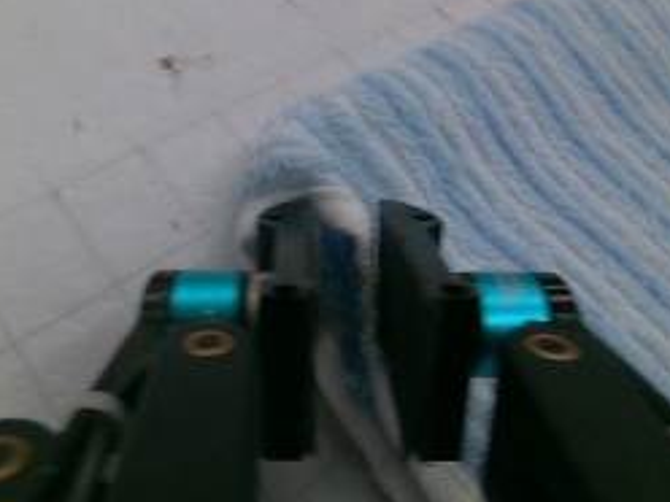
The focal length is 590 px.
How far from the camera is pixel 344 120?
12.2 centimetres

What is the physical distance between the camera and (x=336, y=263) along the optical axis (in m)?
0.098

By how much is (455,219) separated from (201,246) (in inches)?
1.97

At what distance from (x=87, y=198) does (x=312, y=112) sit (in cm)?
4.9

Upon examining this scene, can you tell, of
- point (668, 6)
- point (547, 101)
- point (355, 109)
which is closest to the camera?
point (355, 109)

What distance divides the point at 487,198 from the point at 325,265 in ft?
0.145

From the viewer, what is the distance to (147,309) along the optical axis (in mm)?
77

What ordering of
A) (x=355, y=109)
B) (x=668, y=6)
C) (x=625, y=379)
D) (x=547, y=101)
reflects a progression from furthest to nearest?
1. (x=668, y=6)
2. (x=547, y=101)
3. (x=355, y=109)
4. (x=625, y=379)

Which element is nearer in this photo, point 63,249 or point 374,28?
point 63,249

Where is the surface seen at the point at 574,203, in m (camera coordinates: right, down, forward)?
(0.052, -0.010, 0.131)

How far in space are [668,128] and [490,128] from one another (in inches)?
2.36

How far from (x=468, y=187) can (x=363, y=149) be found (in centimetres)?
2.4

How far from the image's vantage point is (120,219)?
0.366 feet

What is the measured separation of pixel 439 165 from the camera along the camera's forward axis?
12.6cm

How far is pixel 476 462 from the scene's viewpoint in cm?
9.0

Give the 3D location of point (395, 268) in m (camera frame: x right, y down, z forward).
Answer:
(0.009, 0.003, 0.089)

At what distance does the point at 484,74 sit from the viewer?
0.149m

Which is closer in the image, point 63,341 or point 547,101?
point 63,341

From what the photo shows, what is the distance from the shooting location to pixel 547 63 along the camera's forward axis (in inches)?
6.37

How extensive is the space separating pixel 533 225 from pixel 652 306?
26mm

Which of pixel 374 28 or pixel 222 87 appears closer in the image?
pixel 222 87

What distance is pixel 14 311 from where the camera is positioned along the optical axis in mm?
98

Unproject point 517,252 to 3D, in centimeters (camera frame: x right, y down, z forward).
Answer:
(3.5, 0.0, 11.6)
